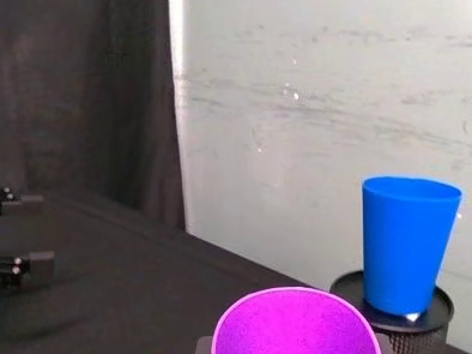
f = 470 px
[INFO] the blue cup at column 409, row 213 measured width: 50 mm
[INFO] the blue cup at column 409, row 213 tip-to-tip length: 95 mm
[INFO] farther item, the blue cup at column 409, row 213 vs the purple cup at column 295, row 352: the blue cup
